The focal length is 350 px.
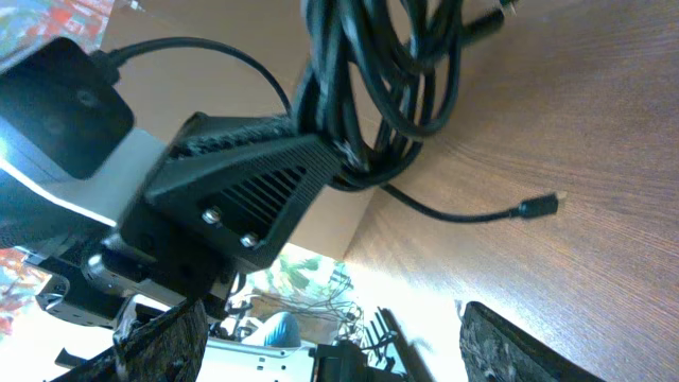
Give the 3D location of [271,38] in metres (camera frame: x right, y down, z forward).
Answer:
(-0.159, -0.370, 0.836)

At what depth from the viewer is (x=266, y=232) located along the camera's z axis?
0.511ft

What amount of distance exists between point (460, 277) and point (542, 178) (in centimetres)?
17.9

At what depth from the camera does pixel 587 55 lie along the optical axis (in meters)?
0.45

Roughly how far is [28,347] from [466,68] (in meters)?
3.16

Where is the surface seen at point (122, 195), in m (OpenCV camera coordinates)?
(-0.095, 0.002, 0.153)

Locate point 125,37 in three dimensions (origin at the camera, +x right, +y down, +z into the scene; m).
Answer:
(-0.492, -0.358, 0.797)

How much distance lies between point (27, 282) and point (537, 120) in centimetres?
302.3

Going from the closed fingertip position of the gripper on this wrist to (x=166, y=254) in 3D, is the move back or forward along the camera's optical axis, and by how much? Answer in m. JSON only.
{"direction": "forward", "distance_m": 0.050}

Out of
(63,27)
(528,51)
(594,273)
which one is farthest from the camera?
(63,27)

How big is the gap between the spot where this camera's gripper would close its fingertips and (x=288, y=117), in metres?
0.08

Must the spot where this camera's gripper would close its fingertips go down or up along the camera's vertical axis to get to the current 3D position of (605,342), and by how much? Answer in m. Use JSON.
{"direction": "down", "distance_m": 0.099}

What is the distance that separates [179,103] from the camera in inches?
33.08

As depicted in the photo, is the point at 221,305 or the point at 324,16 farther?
the point at 221,305

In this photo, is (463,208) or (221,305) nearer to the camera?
(221,305)

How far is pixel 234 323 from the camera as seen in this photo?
2.12 metres

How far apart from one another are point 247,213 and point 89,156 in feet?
0.22

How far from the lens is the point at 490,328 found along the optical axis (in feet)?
0.26

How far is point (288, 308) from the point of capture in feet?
7.94

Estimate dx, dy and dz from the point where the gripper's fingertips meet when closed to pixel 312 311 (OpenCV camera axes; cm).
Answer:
(-17.2, 82.8, 237.2)

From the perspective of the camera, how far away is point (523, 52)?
57.6 cm

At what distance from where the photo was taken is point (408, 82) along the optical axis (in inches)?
4.87

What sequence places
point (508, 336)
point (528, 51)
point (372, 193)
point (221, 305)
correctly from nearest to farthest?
point (508, 336), point (221, 305), point (528, 51), point (372, 193)

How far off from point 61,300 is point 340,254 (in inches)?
31.88

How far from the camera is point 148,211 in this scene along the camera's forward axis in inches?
5.54

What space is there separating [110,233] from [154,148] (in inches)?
2.11

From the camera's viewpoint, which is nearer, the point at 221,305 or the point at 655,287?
the point at 221,305
